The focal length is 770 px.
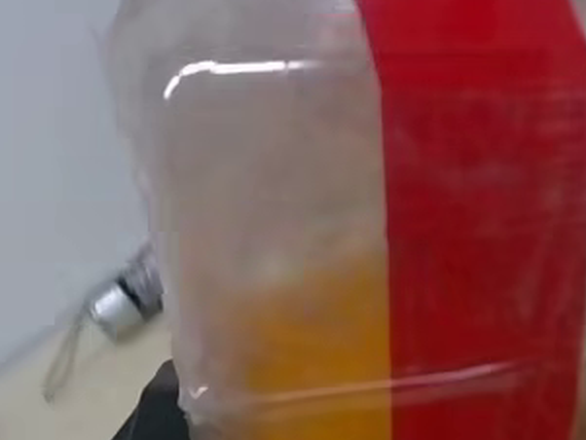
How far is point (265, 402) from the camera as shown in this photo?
59mm

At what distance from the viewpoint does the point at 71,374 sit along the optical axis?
50.8 centimetres

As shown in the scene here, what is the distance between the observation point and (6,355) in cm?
54.8

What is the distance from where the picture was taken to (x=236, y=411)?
0.198 feet
